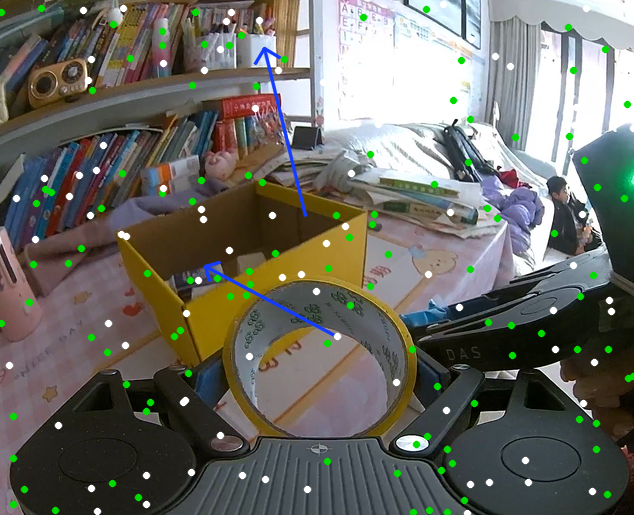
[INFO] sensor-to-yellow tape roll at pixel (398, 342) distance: 4.9 in
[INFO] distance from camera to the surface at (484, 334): 4.4 in
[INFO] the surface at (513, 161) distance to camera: 84.0 in
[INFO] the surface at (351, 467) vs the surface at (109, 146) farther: the surface at (109, 146)
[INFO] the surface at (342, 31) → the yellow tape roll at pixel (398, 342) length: 60.0 in
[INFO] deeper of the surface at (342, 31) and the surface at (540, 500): the surface at (342, 31)
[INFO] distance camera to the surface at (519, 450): 1.9 in
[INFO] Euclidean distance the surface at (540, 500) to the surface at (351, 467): 1.5 in
